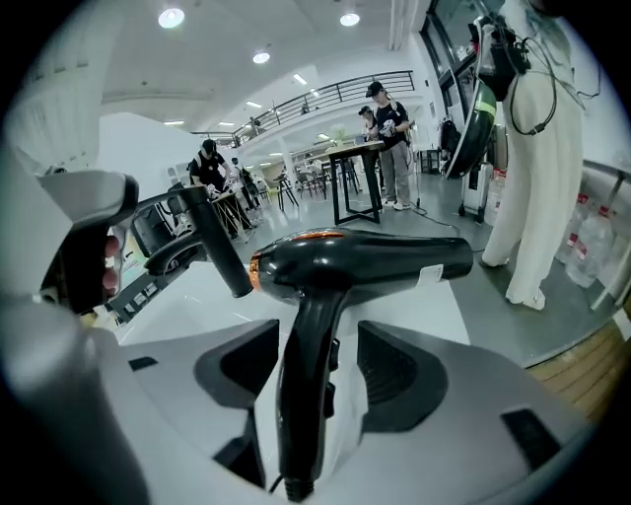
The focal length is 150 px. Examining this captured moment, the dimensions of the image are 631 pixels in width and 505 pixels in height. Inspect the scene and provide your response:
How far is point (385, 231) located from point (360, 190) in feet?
6.644

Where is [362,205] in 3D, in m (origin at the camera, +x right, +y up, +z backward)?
(0.672, 0.572, -2.017)

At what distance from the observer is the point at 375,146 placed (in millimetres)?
1078

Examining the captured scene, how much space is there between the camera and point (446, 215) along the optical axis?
1.241m

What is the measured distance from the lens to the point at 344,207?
7.117ft

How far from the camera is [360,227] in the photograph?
1431mm

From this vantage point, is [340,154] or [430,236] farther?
[340,154]

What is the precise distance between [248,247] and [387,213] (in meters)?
1.753

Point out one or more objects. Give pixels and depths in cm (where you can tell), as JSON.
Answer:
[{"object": "faucet", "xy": [212, 248], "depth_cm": 18.1}, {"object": "hair dryer", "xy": [365, 261]}]

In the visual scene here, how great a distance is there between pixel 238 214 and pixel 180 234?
885 millimetres

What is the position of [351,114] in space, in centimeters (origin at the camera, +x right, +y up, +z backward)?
(128.3, 466.0, -413.8)

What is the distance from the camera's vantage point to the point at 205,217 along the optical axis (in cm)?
16.7

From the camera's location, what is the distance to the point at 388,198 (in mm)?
1904

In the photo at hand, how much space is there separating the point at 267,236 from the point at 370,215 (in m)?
1.347

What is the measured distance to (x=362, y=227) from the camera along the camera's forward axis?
4.653ft

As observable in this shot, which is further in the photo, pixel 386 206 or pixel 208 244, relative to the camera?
pixel 386 206

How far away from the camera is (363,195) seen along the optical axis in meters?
2.558

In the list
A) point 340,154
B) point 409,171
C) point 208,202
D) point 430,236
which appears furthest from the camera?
point 409,171
